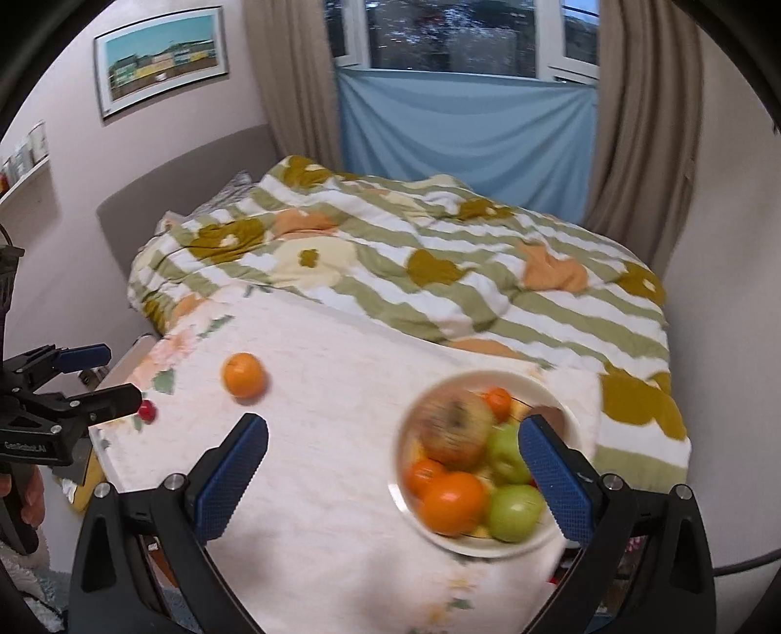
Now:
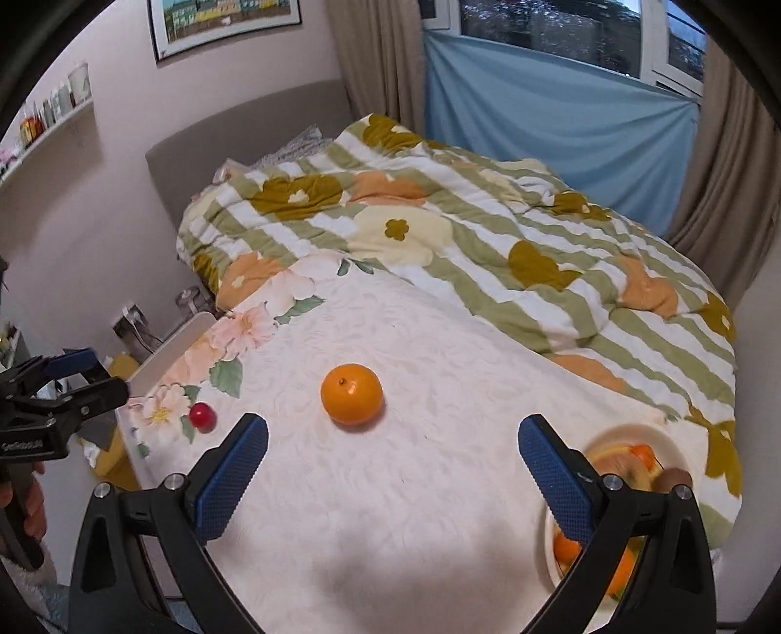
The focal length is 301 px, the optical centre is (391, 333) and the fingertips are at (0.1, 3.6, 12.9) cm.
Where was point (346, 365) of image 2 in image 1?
[248, 360]
